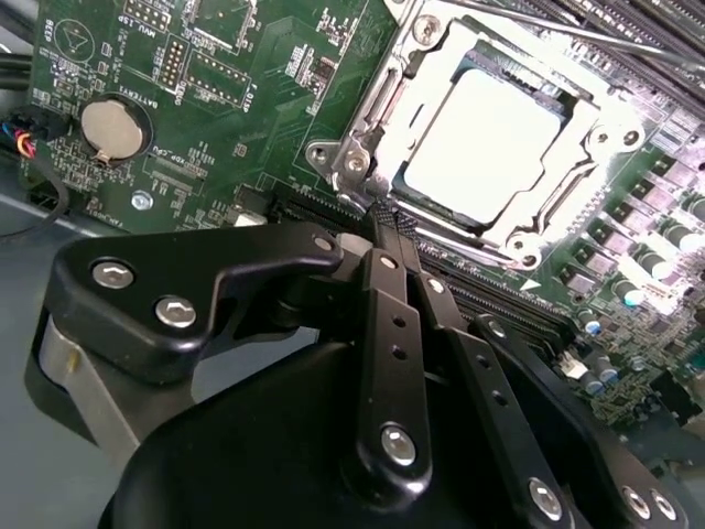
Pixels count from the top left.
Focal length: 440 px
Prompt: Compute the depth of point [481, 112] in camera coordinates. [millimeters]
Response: approximately 140 mm

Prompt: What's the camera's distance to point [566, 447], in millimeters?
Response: approximately 91 mm

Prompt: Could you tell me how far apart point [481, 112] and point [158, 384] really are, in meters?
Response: approximately 0.121 m

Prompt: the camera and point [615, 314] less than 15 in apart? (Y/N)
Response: Y

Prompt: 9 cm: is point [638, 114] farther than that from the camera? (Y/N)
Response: Y

